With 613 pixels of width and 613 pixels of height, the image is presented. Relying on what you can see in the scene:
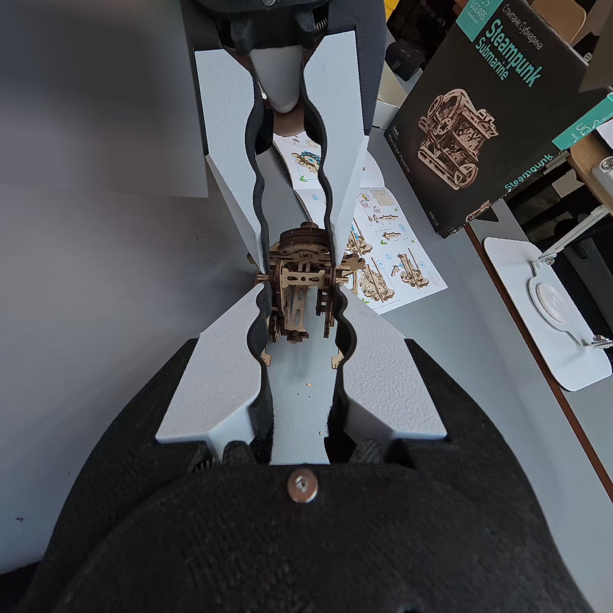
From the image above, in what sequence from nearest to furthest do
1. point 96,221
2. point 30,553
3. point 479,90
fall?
point 30,553 < point 96,221 < point 479,90

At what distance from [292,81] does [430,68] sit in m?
0.295

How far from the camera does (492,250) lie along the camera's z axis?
0.378 meters

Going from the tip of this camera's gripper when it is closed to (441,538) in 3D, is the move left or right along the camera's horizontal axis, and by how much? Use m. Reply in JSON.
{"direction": "right", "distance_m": 0.024}

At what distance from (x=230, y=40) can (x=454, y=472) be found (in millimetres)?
189

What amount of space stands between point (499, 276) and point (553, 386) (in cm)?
14.9

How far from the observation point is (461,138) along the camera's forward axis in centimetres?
29.8

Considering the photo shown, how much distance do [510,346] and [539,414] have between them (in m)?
0.075

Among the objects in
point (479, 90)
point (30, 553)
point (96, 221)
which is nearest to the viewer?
point (30, 553)

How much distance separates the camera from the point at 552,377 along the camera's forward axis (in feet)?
1.030

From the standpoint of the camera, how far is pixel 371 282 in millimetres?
257

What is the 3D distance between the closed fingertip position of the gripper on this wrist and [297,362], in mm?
68

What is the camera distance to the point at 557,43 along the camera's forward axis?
0.220m

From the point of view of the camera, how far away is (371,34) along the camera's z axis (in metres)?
0.112

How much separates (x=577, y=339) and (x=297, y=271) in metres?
0.443

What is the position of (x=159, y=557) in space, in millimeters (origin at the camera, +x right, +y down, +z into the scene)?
(-24, 41, 41)

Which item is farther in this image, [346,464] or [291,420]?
[291,420]

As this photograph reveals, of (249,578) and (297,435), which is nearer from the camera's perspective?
(249,578)

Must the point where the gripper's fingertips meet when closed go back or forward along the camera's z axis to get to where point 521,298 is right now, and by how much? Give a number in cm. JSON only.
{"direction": "forward", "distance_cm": 20.0}

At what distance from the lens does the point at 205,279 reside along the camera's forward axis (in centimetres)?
19.0

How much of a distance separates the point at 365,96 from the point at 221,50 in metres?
0.067

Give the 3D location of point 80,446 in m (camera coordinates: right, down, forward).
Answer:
(-0.113, 0.070, 0.129)

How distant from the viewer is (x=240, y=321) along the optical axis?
0.101 metres

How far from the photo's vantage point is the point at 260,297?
0.118 m

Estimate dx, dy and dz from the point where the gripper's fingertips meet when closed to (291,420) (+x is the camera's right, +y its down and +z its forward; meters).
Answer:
(-0.008, 0.090, 0.021)

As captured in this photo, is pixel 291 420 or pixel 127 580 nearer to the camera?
pixel 127 580

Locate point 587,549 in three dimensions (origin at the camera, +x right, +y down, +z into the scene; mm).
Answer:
(249, 215, 228)
